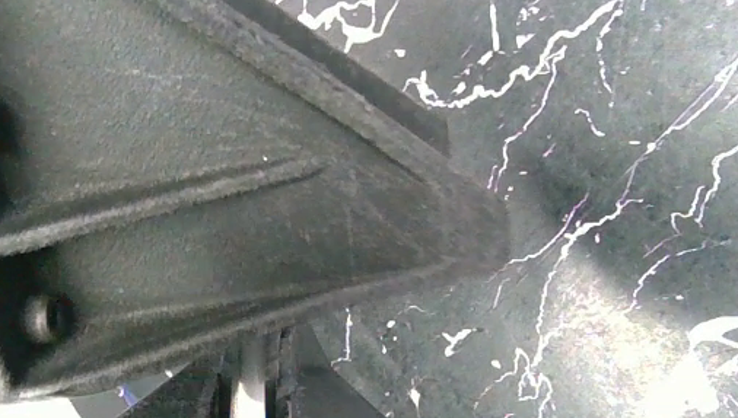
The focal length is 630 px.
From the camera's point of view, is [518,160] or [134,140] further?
[518,160]

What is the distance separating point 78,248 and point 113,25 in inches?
1.34

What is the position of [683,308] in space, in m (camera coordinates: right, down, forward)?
(0.107, 0.034, 0.227)

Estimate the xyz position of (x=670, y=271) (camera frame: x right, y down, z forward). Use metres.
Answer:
(0.102, 0.022, 0.228)

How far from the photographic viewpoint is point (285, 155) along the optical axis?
98mm

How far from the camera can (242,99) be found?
9.4cm

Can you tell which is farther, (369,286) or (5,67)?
(369,286)

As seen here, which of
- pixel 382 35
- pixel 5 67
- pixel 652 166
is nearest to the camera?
pixel 5 67

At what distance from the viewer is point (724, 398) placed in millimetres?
222

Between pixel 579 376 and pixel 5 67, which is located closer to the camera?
pixel 5 67

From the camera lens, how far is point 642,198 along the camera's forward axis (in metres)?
0.232

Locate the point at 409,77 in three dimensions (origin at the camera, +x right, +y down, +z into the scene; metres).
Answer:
(0.016, -0.055, 0.277)

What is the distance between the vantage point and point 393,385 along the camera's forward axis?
29.0 centimetres

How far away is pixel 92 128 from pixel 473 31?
19.8 centimetres

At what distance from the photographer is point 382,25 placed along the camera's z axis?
28.2 centimetres

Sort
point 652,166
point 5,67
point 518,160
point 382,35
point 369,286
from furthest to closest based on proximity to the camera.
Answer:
1. point 382,35
2. point 518,160
3. point 652,166
4. point 369,286
5. point 5,67

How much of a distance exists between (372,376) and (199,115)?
0.736 ft

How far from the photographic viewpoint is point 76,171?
0.091 metres

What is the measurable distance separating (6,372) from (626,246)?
8.21 inches

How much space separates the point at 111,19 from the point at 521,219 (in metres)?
0.196

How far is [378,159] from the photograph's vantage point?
10.2 centimetres

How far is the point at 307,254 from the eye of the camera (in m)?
0.104
